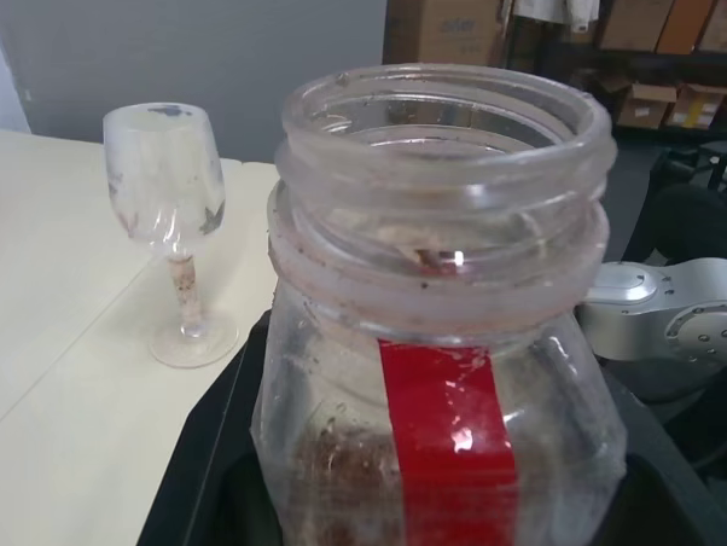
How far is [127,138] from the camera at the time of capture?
264mm

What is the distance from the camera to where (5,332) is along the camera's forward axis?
0.375 meters

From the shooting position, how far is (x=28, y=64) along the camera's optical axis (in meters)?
0.744

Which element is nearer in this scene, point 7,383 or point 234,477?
point 234,477

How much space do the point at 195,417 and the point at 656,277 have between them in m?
0.325

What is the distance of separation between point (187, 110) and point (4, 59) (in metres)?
0.688

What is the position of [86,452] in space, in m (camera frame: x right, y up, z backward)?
(-0.169, -0.110, -0.294)

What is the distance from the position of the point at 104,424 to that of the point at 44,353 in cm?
9.5

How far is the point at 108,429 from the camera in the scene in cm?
30.8

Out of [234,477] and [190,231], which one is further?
[190,231]

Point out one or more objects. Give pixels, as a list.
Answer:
- red label strip (445,441)
- wine glass (173,226)

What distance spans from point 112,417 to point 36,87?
701 millimetres

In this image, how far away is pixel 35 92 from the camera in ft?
2.537

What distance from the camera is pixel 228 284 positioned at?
427 millimetres

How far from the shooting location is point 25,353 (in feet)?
1.174

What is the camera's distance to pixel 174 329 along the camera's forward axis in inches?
15.09

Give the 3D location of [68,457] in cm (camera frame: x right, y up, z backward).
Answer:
(-17.8, -11.2, -29.1)

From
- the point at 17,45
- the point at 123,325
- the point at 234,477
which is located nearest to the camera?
the point at 234,477
